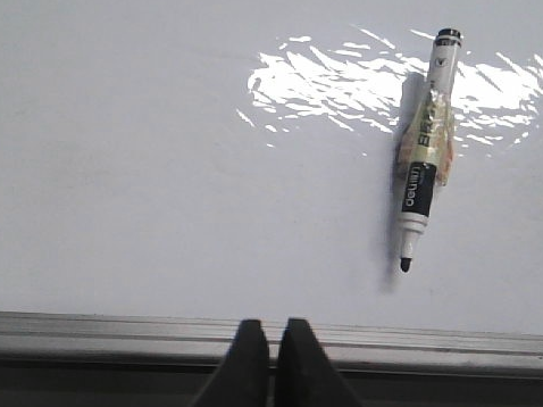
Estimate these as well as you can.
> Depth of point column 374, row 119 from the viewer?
12.7 inches
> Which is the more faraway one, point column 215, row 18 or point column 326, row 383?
Point column 215, row 18
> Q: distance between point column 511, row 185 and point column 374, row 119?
3.4 inches
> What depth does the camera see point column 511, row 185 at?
12.7 inches
